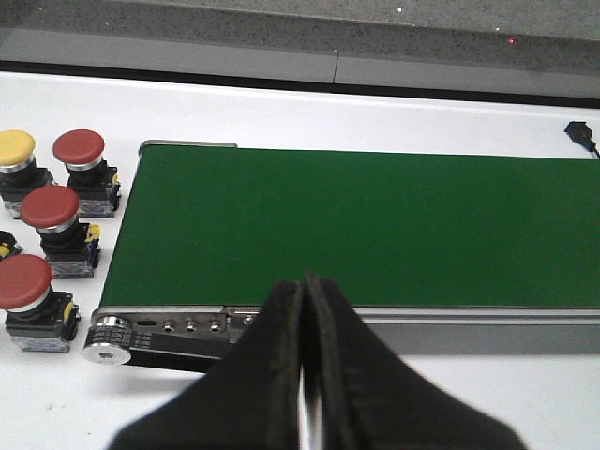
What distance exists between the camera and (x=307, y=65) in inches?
21.45

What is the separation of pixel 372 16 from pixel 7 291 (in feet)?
1.398

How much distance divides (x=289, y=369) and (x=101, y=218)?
0.381m

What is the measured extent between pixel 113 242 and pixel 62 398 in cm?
13.0

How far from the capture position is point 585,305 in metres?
0.314

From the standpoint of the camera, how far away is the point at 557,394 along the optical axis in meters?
0.341

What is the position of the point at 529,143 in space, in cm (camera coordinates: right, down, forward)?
(26.4, -7.0, 53.5)

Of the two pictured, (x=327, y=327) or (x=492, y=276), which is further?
(x=492, y=276)

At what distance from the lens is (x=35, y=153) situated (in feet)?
1.494

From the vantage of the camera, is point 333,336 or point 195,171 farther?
point 195,171

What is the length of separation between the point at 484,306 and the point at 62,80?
19.90 inches

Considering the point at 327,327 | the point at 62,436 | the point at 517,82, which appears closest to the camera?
the point at 327,327

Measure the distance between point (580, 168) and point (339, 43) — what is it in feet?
0.901

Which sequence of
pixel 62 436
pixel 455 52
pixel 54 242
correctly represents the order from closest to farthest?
1. pixel 62 436
2. pixel 54 242
3. pixel 455 52

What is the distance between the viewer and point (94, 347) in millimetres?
266

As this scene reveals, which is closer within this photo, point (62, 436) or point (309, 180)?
point (62, 436)

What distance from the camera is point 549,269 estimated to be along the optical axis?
1.087ft

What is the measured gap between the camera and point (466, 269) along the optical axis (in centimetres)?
32.4

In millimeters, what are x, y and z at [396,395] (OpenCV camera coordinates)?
(13, 26, 64)

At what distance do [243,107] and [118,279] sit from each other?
0.292 metres

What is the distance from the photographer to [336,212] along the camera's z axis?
1.148 feet

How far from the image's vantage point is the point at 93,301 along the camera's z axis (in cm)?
35.9

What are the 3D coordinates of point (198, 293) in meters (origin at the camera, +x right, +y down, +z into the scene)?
(-0.065, 0.057, 0.293)
